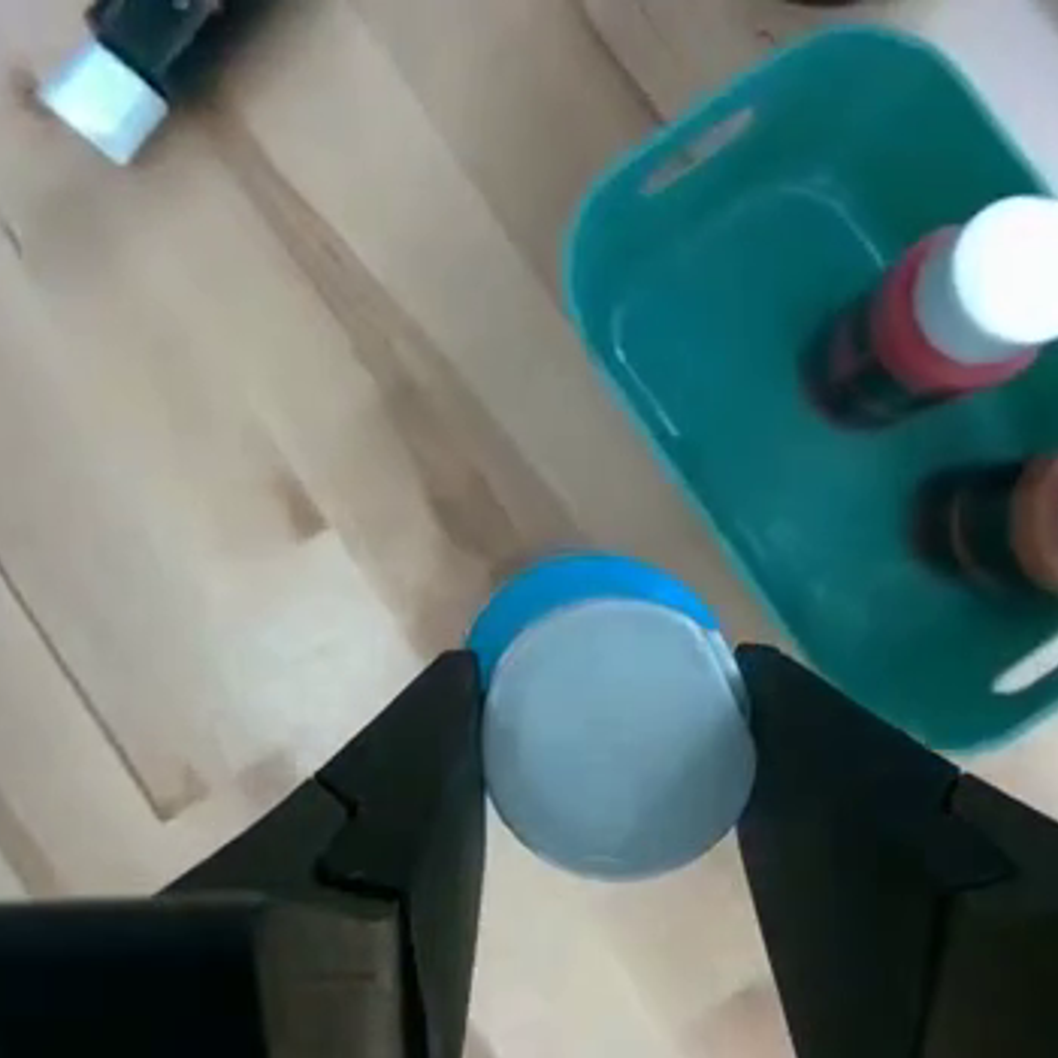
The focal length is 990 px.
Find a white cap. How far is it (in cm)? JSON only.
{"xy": [1005, 288], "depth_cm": 17.6}
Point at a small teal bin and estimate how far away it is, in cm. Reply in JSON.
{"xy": [742, 228], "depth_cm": 27.7}
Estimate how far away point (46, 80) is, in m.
0.286
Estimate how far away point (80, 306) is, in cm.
28.4
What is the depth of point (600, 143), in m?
0.281
